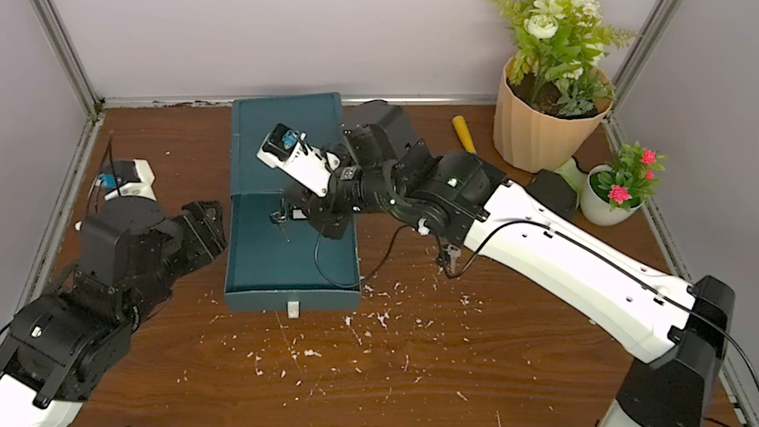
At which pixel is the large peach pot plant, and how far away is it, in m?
(555, 93), 1.031 m
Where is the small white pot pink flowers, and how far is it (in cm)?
(611, 193), 92.8 cm
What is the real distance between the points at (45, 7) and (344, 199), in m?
0.777
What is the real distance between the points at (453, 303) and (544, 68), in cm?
45.4
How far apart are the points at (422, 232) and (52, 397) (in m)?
0.335
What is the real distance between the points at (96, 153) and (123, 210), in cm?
75.1
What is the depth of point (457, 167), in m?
0.526
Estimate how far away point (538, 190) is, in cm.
107.2
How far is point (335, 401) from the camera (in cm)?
83.3
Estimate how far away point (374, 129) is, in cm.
52.7
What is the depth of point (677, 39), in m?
1.060
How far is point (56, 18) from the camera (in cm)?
108.1
